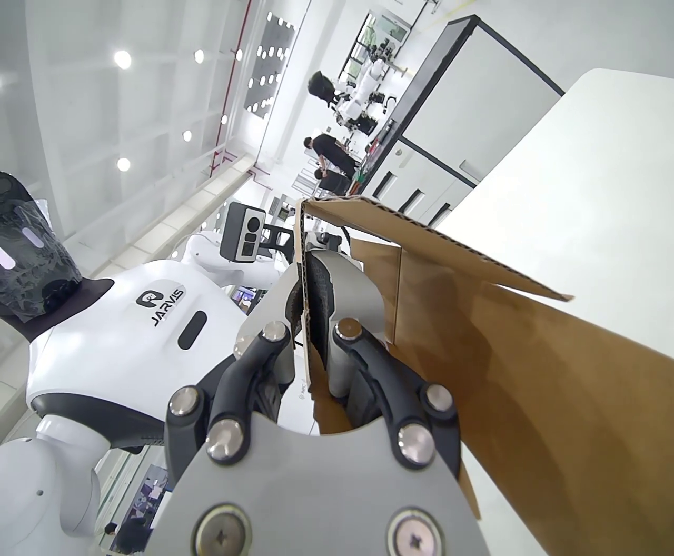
Need the camera-distance difference: the surface at column 280, row 18 minus the surface at column 113, row 166.
(a) 2.33 metres
(b) 1.11 metres
(c) 1.61 metres
(b)
Which sits further from the lens, the surface at column 312, row 50 or the surface at column 101, row 114?
(a) the surface at column 312, row 50
(b) the surface at column 101, row 114
(a)
i need the depth for the surface at column 476, row 223
(a) 0.26 metres
(b) 0.90 metres
(c) 0.60 metres
(d) 0.40 metres
(c)
How far back from the lens is the surface at column 45, row 172?
(a) 2.81 metres
(b) 1.52 metres
(a)
